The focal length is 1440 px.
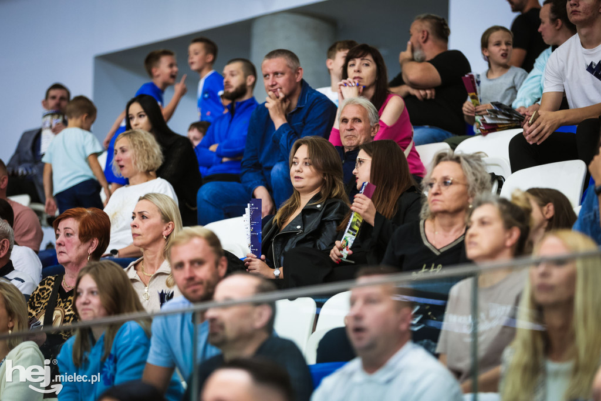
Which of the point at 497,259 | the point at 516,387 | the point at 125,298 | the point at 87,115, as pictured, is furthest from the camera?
the point at 87,115

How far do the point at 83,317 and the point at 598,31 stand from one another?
10.1 ft

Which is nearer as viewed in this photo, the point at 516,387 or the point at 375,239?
the point at 516,387

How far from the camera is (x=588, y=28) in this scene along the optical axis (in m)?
7.05

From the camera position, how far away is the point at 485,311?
3.49m

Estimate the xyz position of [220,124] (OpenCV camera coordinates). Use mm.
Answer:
(-598, -572, 10852)

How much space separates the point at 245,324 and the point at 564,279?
2.99ft

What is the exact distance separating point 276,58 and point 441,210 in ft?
11.1

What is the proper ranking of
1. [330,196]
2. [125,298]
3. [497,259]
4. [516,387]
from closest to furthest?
[516,387] < [497,259] < [125,298] < [330,196]

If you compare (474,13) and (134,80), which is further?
(134,80)

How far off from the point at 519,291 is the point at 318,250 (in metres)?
2.94

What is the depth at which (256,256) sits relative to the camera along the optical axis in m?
6.52

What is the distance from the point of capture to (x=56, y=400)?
494cm

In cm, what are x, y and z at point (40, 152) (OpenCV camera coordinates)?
(-253, -46, 1400)

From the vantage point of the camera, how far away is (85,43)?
17844mm

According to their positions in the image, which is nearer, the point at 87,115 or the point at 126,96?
the point at 87,115

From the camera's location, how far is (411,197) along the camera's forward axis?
6.38 m

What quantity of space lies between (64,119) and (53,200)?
212 centimetres

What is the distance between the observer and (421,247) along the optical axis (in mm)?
5418

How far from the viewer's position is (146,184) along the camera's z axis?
8883 mm

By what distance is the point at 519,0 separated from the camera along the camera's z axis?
991 cm

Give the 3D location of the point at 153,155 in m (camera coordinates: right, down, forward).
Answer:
(-0.92, -0.28, 9.00)

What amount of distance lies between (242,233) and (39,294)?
5.07 feet
